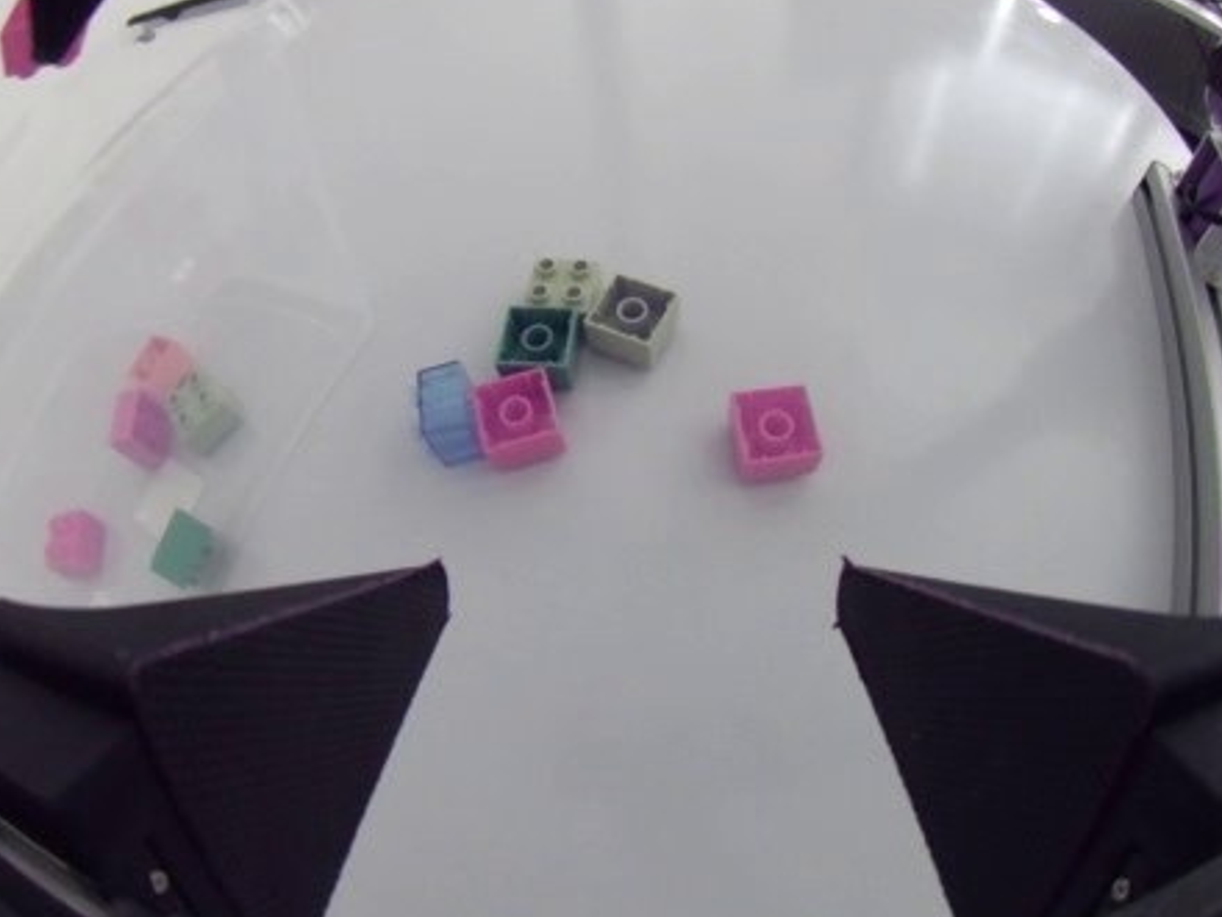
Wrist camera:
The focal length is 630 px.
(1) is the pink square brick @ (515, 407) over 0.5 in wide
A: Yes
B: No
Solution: A
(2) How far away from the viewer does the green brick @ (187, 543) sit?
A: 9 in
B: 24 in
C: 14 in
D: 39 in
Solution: A
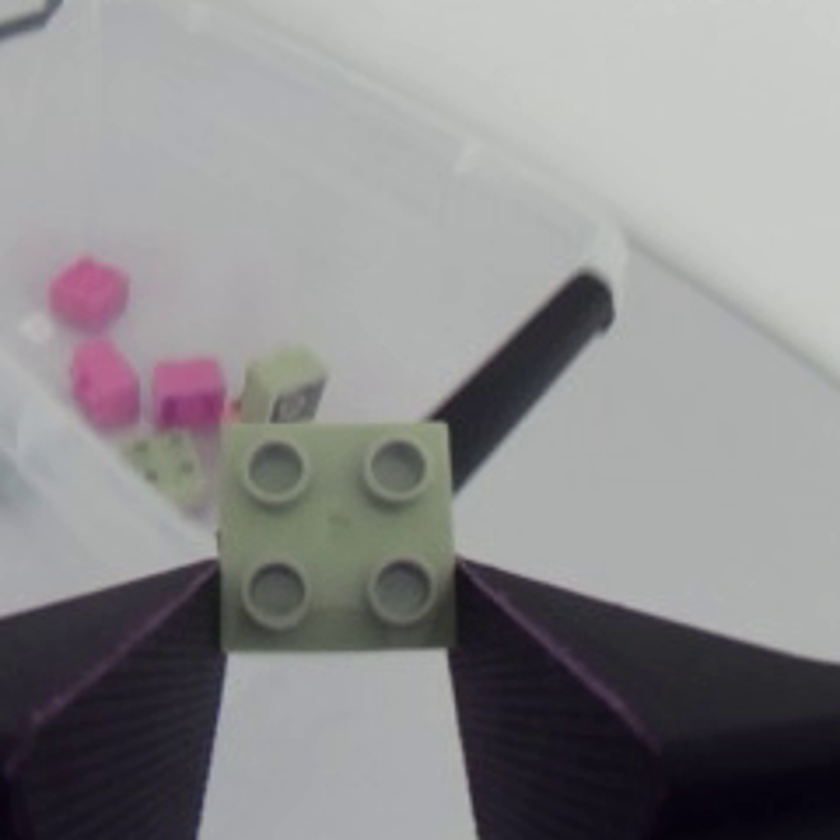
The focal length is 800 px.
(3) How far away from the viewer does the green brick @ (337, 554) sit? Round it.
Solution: 4 in
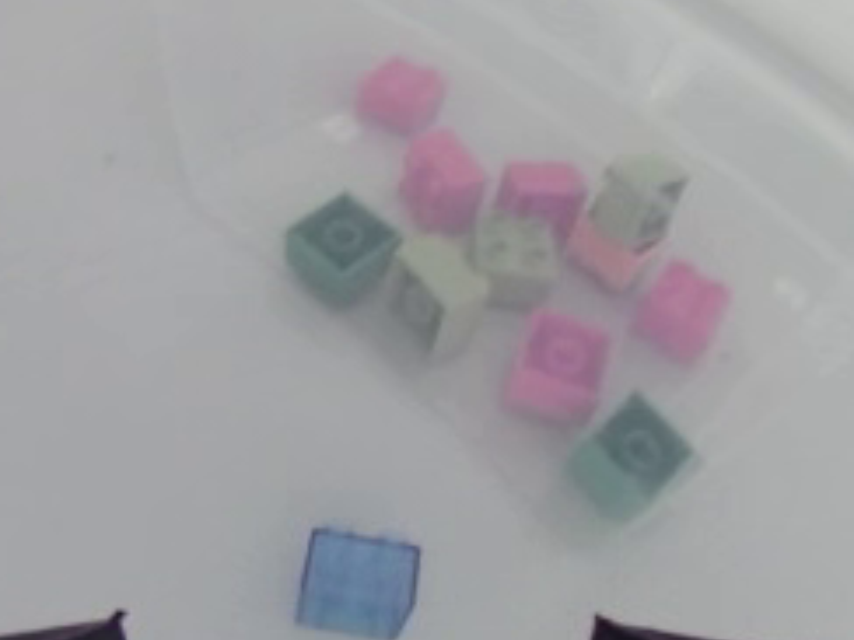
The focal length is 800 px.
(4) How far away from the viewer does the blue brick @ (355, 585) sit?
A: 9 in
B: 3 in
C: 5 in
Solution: A
